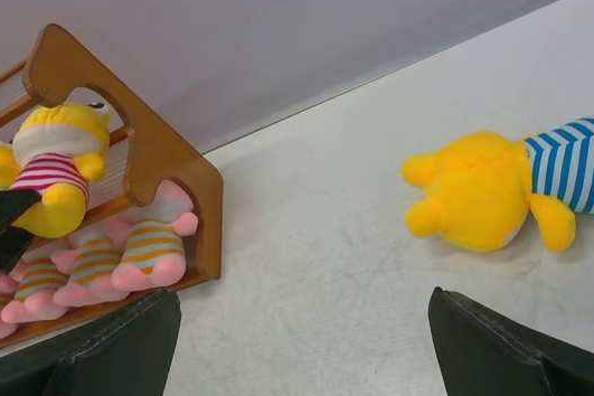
<question>If you covered the half of the photo that does show the yellow toy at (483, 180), which half would stay visible, right or left?</question>
<answer>Left.</answer>
<question>After turning this image 90 degrees to the right, is the yellow toy in the top or bottom half?</question>
<answer>Bottom.</answer>
